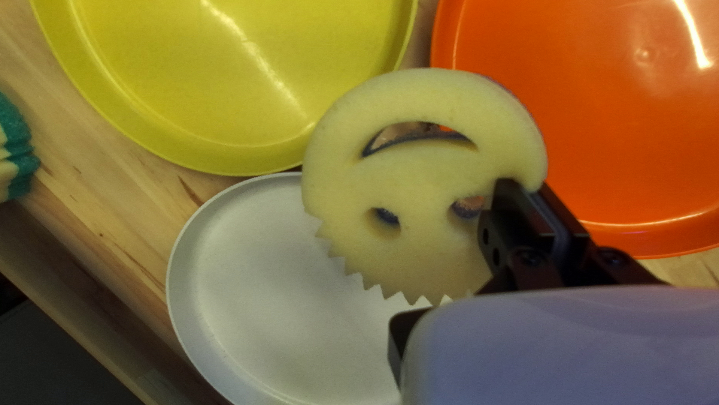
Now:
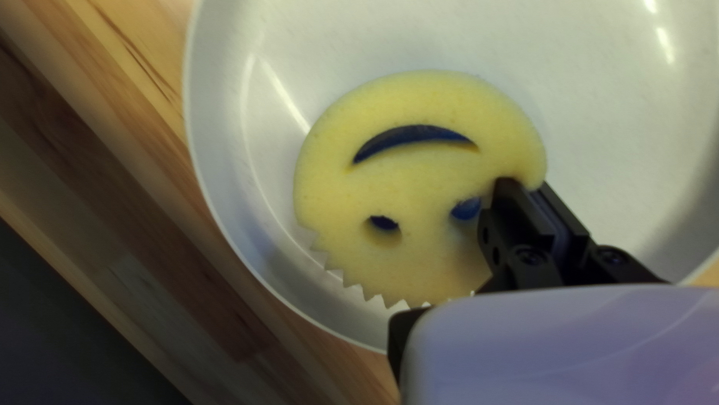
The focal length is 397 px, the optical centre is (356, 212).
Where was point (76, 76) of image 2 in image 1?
[120, 284]
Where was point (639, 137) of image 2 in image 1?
hidden
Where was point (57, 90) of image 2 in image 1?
[110, 291]
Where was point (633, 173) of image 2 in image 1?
hidden
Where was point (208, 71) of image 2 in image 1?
[181, 293]
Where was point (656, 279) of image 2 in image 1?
on the gripper
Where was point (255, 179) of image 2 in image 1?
[214, 335]
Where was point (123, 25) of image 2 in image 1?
[141, 263]
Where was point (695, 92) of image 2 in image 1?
hidden
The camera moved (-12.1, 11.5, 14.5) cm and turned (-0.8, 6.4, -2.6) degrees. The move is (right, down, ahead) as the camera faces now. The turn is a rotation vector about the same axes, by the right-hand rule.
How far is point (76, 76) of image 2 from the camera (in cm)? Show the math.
Same point in image 1: (120, 284)
Lens distortion: small
Without the rotation = (120, 284) rotated by (0.8, -6.4, 2.6) degrees = (53, 271)
Shift in y = 271 - 76 = 195 px
Pixels from centre = 271 - 212 = 59 px
Depth = (focal length × move down - pixels from centre × move ahead) / shift = (397 × 11.5 - 59 × 14.5) / 195 = (4565.5 - 855.5) / 195 = 3710 / 195 = 19.0 cm
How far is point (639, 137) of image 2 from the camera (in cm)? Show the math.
Same point in image 1: hidden, so can't triangulate
Depth by eye ≈ 18.2 cm
